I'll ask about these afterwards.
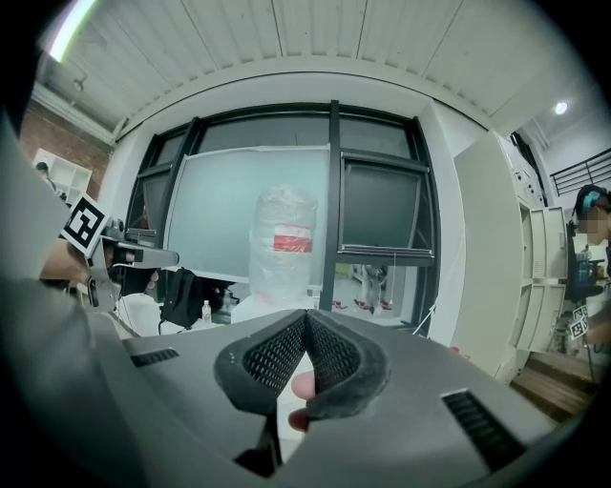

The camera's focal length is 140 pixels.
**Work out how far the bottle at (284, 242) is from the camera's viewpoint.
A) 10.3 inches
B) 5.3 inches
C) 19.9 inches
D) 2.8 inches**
C)

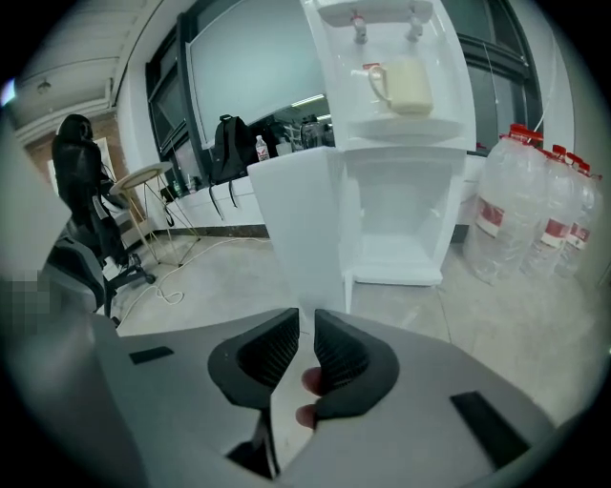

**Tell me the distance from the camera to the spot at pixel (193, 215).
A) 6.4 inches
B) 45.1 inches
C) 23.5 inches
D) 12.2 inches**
B)

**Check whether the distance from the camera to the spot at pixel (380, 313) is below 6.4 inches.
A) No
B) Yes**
A)

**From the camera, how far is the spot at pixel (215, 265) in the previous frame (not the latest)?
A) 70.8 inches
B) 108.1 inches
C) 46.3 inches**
C)

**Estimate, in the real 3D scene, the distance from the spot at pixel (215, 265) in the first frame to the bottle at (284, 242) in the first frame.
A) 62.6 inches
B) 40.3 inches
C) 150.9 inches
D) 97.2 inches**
B)

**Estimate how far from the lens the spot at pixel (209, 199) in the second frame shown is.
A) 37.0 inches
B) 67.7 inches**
A)

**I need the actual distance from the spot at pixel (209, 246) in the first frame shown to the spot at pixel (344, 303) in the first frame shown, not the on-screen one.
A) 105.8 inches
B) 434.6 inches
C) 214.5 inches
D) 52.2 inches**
D)

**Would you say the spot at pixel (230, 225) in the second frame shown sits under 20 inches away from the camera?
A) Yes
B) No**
B)

